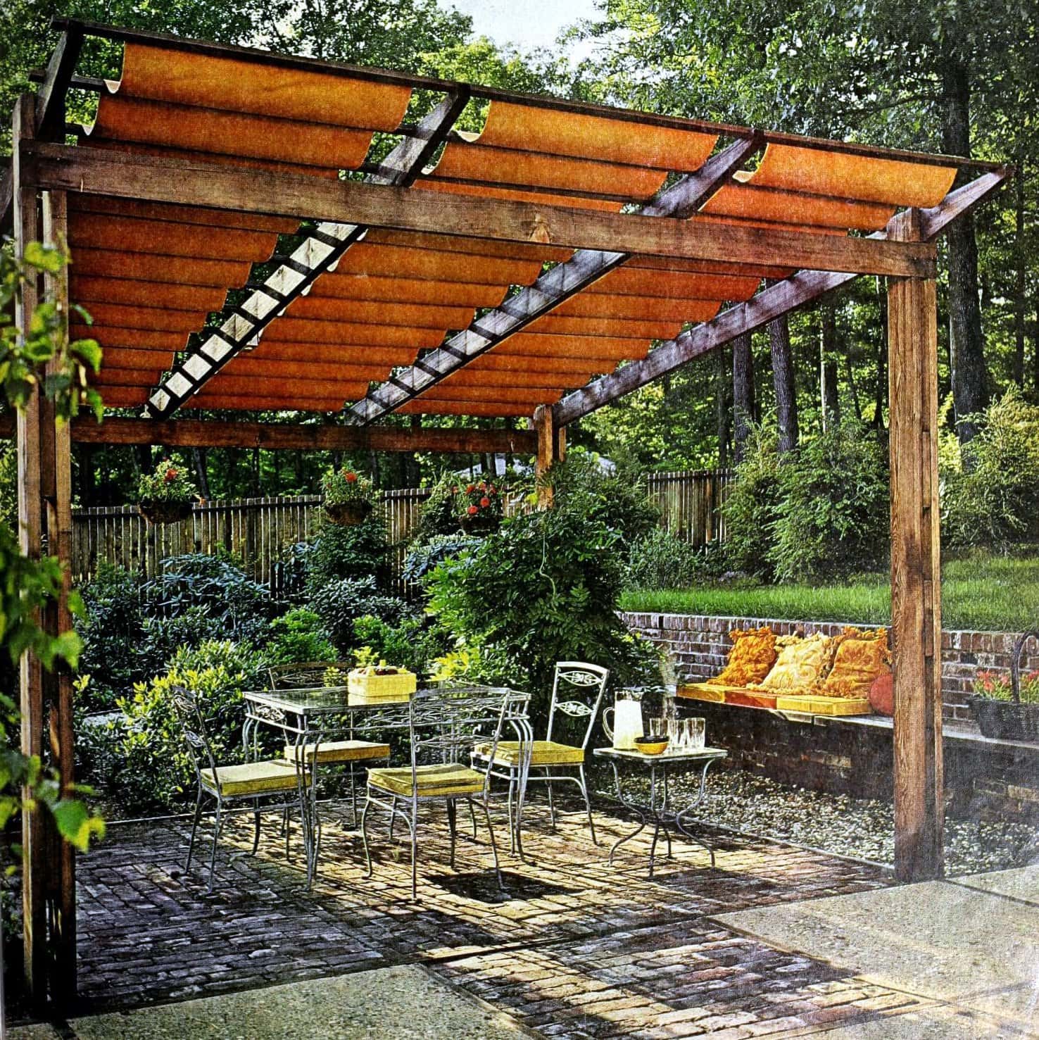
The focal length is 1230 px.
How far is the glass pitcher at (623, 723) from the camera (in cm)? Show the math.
Edges: (623, 689), (623, 750)
True span ≈ 27.6 cm
Span in the image = 750 - 689 = 61 px
Depth = focal length · true span / span in the image = 1230 · 27.6 / 61 = 556.5 cm
